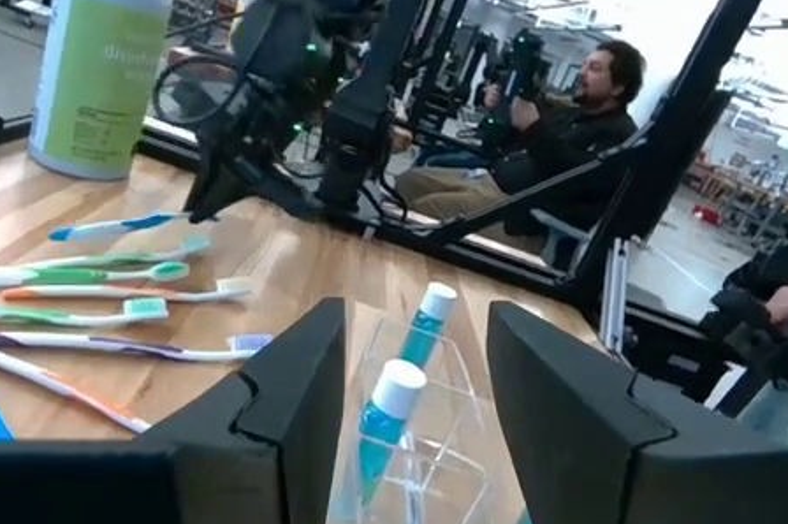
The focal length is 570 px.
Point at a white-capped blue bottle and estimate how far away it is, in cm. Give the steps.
Position in the image: (401, 382)
Edges: (360, 473), (410, 362)
Span in pixels = sqrt((410 - 360)**2 + (473 - 362)**2) = 122 px
Actual span ~ 7.6 cm
Distance from the camera = focal length * actual span / span in pixels = 570 * 7.6 / 122 = 35.5 cm
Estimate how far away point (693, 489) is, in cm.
4.9
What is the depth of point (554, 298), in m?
0.842
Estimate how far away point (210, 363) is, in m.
0.473
